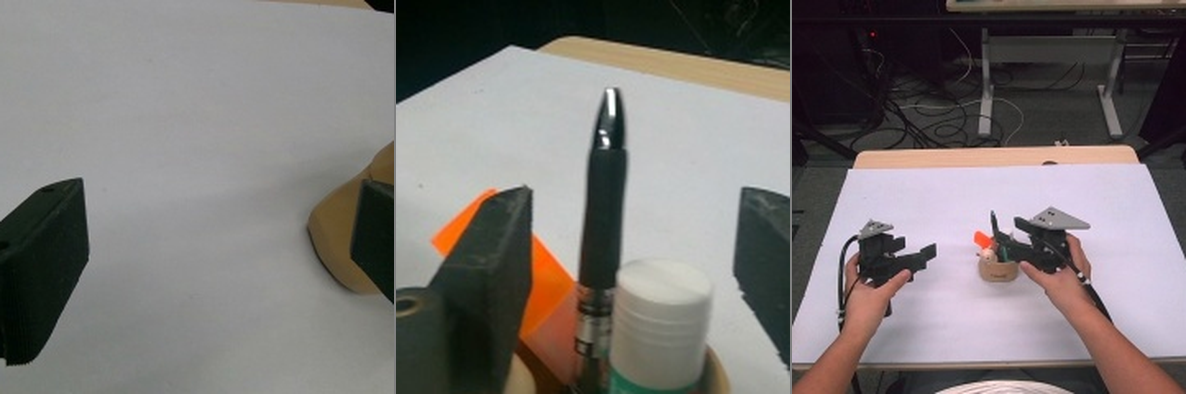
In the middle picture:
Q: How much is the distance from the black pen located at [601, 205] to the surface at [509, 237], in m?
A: Best guess: 0.045 m.
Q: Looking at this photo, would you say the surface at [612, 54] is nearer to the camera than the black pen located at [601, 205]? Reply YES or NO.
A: NO
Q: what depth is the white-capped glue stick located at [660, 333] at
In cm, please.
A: It's 11.6 cm away.
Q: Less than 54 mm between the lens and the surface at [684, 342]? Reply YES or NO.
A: NO
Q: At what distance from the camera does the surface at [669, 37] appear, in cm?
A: Depth: 147.4 cm.
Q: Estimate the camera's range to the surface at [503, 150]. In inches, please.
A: Its depth is about 15.1 in.
